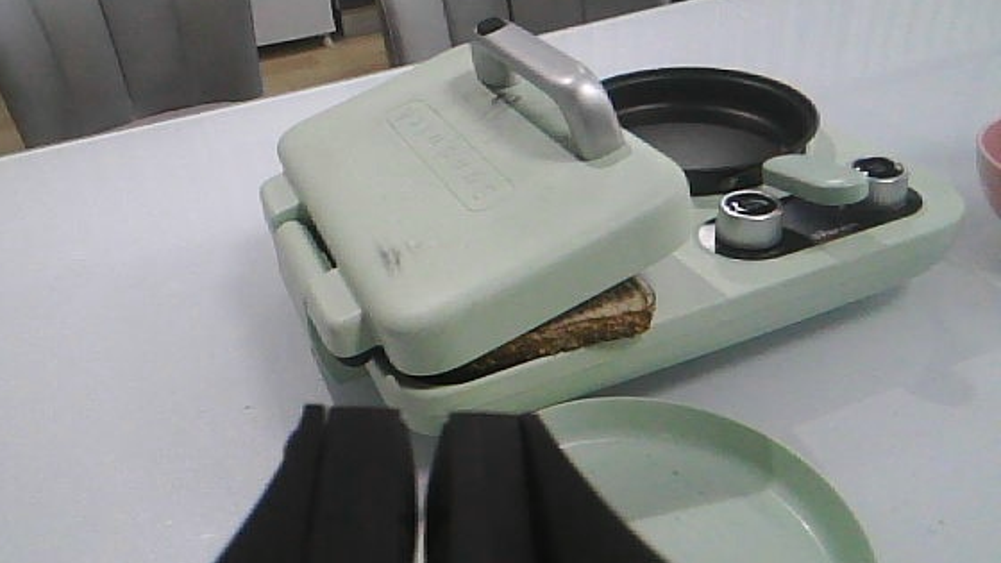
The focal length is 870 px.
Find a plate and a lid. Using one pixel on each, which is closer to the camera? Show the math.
Plate: pixel (721, 497), depth ≈ 40.1 cm
Lid: pixel (454, 206), depth ≈ 44.2 cm
Comparison: 40.1 < 44.2
Answer: plate
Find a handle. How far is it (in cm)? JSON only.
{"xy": [506, 47], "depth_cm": 47.9}
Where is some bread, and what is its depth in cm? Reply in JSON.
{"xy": [617, 313], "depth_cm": 41.3}
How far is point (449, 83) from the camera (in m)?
0.55
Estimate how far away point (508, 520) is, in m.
0.09
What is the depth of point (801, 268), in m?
0.45
